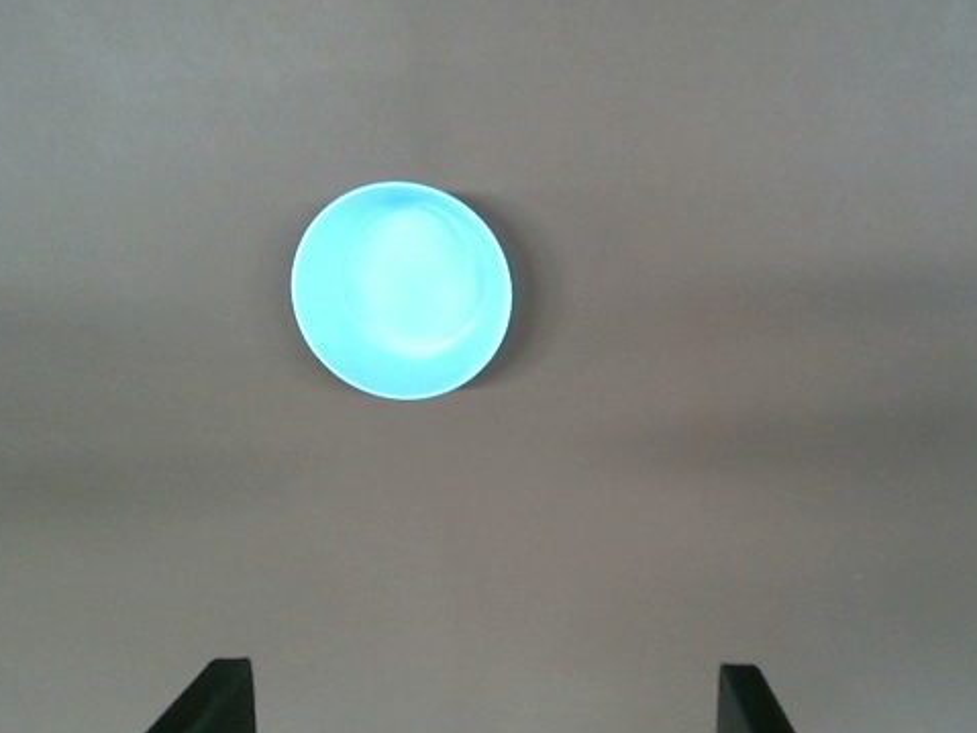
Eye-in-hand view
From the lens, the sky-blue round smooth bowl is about 46.5 centimeters away.
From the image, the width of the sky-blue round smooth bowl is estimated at 12.2 centimeters.
